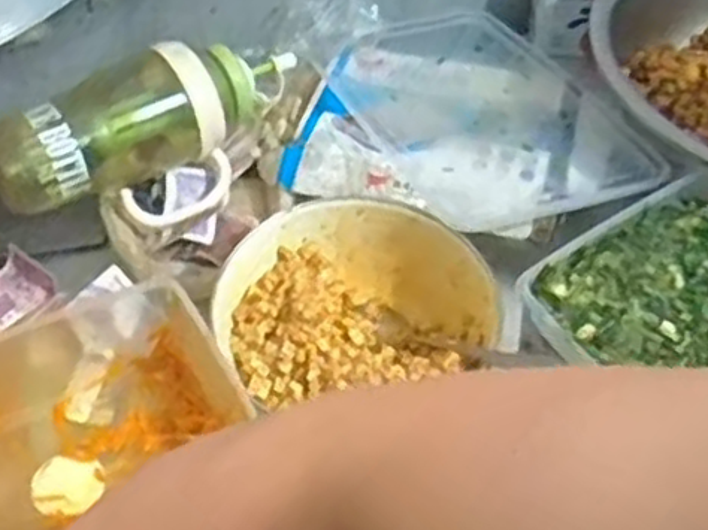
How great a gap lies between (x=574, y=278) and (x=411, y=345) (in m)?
0.13

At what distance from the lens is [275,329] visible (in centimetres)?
64.9

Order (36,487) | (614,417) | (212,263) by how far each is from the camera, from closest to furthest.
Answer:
(614,417), (36,487), (212,263)

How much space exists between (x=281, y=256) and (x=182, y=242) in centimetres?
8.5

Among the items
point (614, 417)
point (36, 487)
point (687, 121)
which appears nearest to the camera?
point (614, 417)

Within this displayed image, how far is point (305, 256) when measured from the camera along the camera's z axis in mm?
712

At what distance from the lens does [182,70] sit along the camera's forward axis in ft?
2.44

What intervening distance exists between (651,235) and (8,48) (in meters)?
0.55

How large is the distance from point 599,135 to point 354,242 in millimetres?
239

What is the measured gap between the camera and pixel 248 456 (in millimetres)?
324

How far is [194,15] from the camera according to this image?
2.586ft

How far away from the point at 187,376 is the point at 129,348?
5.4 cm

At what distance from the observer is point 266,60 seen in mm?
838

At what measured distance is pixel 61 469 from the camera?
62.1cm

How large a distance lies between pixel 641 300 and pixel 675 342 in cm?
3.6

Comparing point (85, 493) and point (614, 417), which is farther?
point (85, 493)

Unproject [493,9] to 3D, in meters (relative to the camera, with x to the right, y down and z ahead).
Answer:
(0.145, -0.265, 0.928)

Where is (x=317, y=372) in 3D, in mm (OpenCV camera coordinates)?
(-25, 73, 625)

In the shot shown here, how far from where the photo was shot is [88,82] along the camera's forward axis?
30.83 inches

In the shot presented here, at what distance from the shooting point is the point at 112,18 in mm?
762

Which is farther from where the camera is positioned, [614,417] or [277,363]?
[277,363]

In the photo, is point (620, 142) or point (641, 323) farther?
point (620, 142)

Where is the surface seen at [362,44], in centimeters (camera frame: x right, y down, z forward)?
(0.8, -21.4, 86.3)
